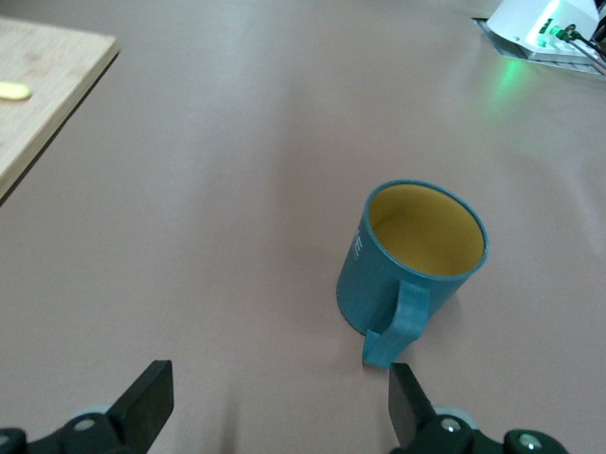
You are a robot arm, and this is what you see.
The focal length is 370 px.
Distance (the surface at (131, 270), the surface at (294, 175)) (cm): 18.0
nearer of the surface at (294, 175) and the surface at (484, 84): surface at (294, 175)
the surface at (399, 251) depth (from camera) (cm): 28.7
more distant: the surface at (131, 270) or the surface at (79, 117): surface at (79, 117)
